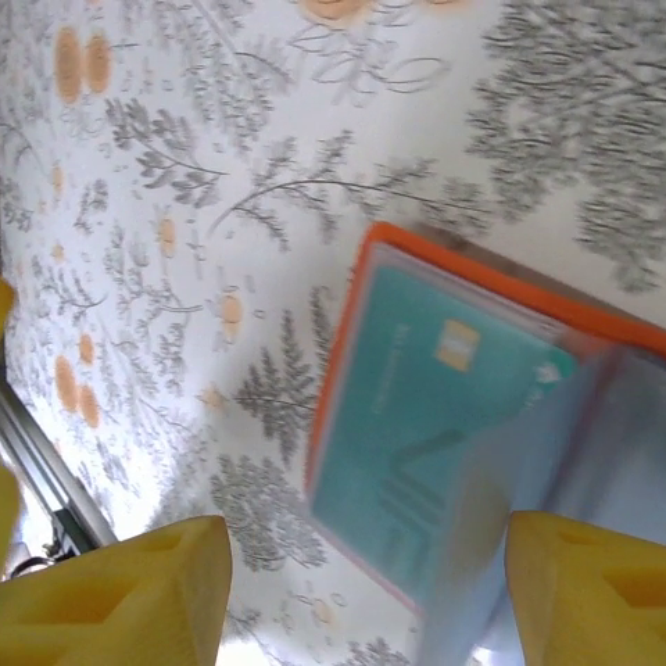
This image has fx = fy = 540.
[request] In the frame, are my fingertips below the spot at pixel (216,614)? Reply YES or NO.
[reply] NO.
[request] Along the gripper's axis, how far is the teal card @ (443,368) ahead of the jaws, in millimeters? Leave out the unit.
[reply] 46
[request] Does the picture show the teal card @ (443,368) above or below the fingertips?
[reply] Above.
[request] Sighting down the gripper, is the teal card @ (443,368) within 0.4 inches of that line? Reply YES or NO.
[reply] NO.
